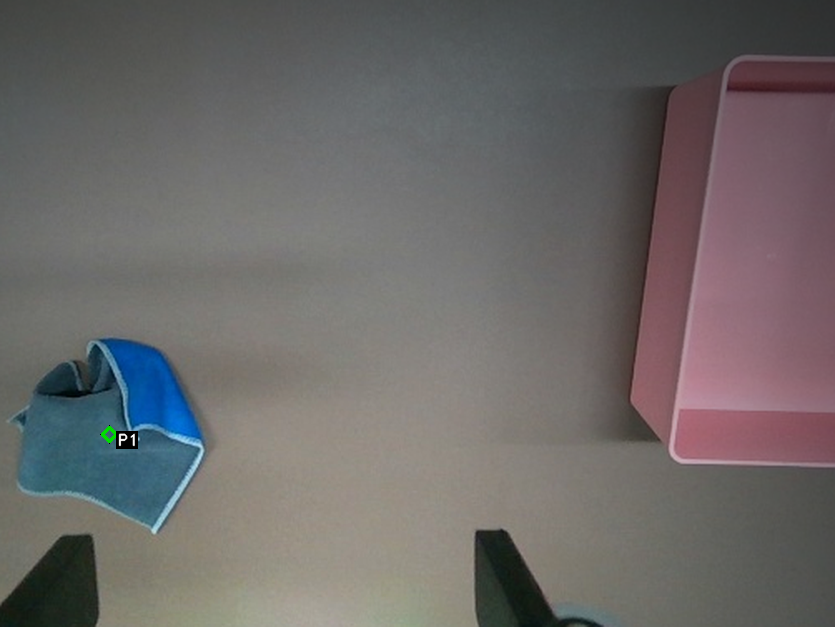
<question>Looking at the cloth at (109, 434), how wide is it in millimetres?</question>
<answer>~171 mm.</answer>
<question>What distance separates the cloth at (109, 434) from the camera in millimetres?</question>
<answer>~625 mm.</answer>
